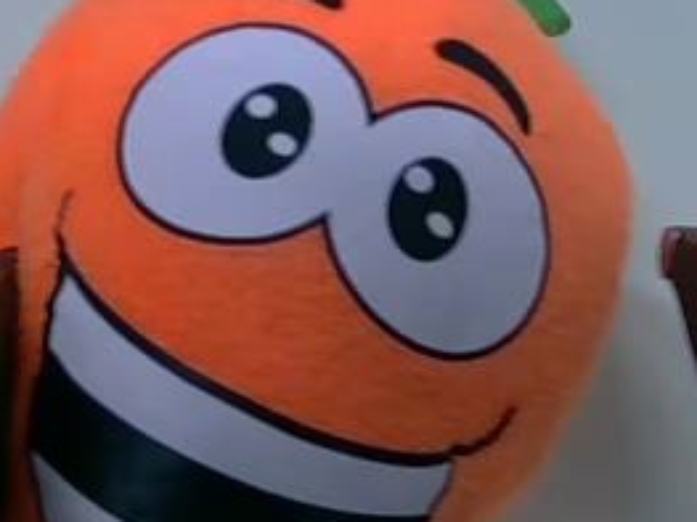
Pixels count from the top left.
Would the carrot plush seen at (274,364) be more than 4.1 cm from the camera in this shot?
Yes
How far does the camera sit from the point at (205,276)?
8.2 cm
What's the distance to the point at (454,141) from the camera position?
8.8 cm
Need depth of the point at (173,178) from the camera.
8.4 cm
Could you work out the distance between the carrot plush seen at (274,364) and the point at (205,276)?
0.9 cm
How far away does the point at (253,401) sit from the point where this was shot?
8.1 cm
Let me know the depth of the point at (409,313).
8.5 cm
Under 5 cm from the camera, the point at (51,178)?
No
